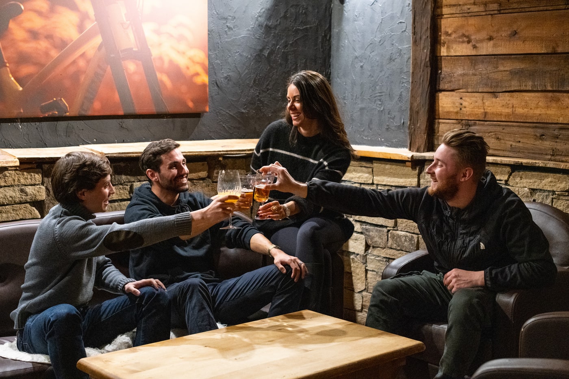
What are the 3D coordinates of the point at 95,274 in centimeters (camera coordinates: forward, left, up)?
(279, 87, -39)

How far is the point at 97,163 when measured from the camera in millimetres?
2582

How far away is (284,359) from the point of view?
81.9 inches

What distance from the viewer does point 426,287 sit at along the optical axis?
2859mm

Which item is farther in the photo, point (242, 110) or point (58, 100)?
point (242, 110)

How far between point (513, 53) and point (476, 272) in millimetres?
1562

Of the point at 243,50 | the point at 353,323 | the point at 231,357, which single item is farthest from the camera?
the point at 243,50

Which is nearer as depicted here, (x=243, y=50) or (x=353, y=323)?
(x=353, y=323)

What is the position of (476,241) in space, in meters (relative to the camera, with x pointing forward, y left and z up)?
(2.71, -0.86, -0.23)

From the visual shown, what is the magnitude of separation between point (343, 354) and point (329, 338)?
17cm

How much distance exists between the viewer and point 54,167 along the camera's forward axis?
8.49 ft

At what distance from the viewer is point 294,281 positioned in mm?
2871

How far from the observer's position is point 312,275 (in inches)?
120

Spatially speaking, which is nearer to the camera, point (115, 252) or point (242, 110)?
point (115, 252)

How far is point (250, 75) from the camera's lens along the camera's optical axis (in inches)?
180

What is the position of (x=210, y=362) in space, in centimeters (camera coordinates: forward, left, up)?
(204, 25, -58)

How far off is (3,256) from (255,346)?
4.54 feet

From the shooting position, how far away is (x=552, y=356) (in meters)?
2.17

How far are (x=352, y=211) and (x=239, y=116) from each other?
6.09 feet

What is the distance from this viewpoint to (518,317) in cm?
255

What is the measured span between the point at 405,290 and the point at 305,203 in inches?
28.8

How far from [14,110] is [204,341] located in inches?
84.1

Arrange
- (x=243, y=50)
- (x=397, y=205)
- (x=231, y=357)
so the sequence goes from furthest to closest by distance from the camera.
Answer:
(x=243, y=50) > (x=397, y=205) > (x=231, y=357)
